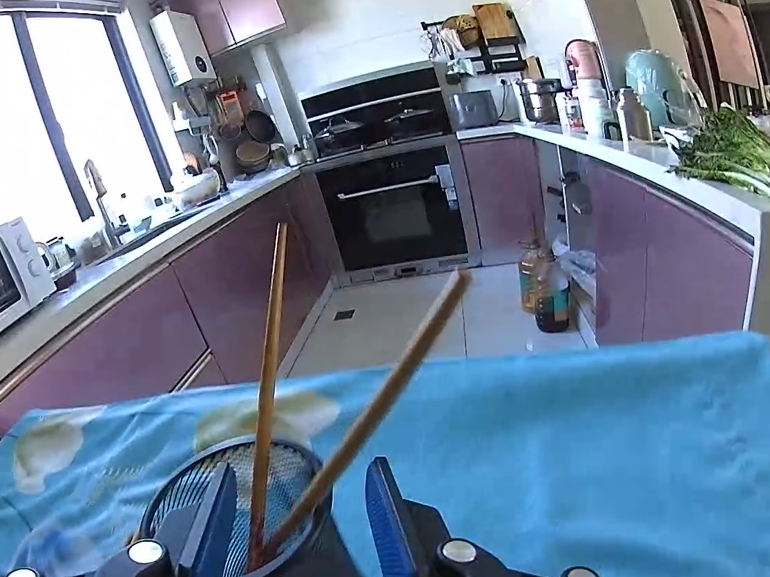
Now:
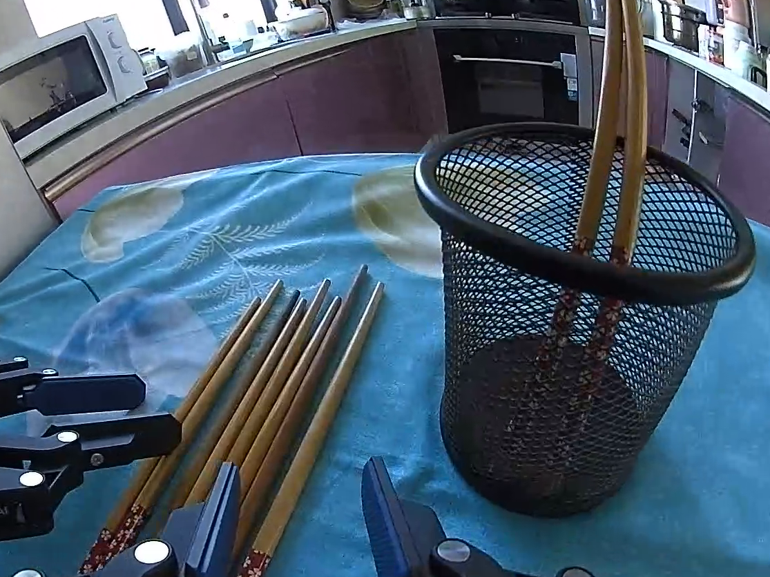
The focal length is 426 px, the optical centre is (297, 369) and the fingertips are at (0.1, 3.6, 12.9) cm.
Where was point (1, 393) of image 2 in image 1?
out of view
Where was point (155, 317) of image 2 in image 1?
[70, 547]
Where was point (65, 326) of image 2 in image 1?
[11, 549]
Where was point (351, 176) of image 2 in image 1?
[194, 417]
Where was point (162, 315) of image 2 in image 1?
[74, 546]
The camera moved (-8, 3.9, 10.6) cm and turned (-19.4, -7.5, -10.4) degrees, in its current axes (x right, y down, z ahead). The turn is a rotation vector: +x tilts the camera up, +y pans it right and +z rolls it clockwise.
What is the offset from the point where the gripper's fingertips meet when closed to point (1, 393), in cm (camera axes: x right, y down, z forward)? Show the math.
In image 1: out of view, so can't triangulate
Estimated depth ≈ 15.8 cm
Right of the camera ≈ -13.4 cm
Down from the camera ≈ 1.1 cm
From the fingertips = (right, down, depth) − fingertips = (-13.4, 1.1, 15.8) − (0.1, 3.6, 12.9) = (-13.5, -2.5, 2.9) cm
Between the fingers? no
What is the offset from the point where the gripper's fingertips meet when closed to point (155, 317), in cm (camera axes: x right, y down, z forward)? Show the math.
In image 1: (70, 547)
Lens distortion: too large to triangulate
Estimated depth ≈ 24.7 cm
Right of the camera ≈ -8.7 cm
Down from the camera ≈ -3.2 cm
From the fingertips = (right, down, depth) − fingertips = (-8.7, -3.2, 24.7) − (0.1, 3.6, 12.9) = (-8.8, -6.8, 11.8) cm
Between the fingers? no
